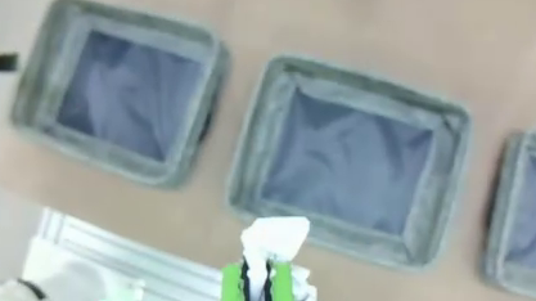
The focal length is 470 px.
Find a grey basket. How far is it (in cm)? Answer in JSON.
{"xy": [378, 203], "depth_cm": 63.5}
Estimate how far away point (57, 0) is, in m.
0.639
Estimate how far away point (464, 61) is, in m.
0.629
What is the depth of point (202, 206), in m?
0.678
